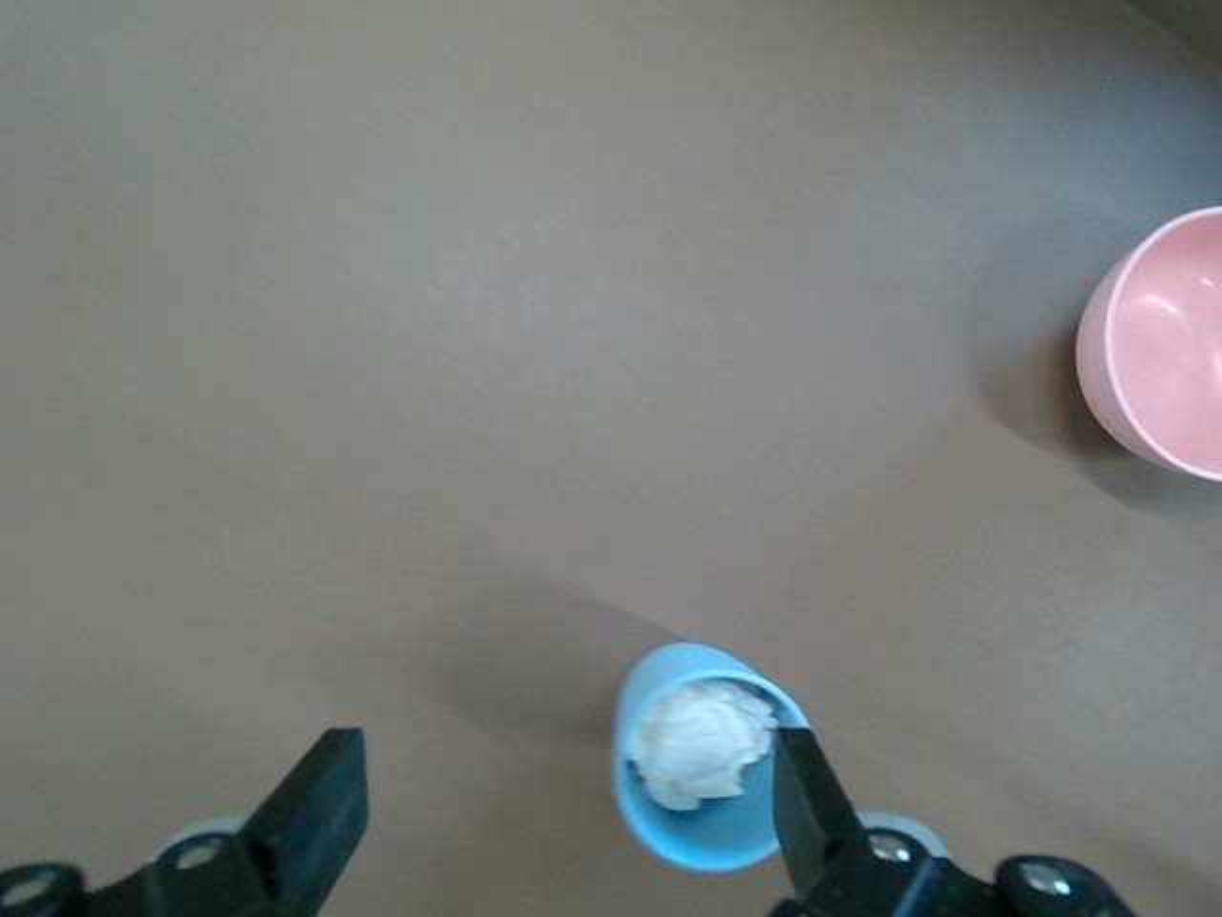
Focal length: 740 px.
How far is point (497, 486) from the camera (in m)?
0.381
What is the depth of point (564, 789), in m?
0.381
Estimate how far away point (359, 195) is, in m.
0.378
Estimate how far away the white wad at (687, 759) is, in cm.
31.7
